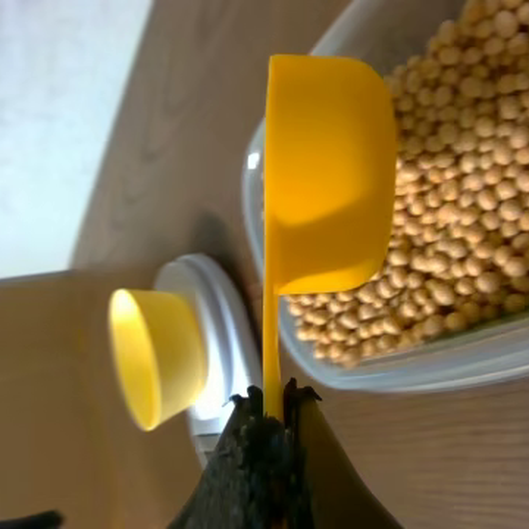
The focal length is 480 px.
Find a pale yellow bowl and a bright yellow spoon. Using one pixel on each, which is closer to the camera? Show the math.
Pale yellow bowl: pixel (159, 354), depth ≈ 35.1 cm
Bright yellow spoon: pixel (343, 212), depth ≈ 11.0 cm
Depths: 11.0 < 35.1
Answer: bright yellow spoon
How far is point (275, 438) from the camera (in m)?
0.080
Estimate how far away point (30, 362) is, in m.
1.072
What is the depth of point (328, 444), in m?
0.073
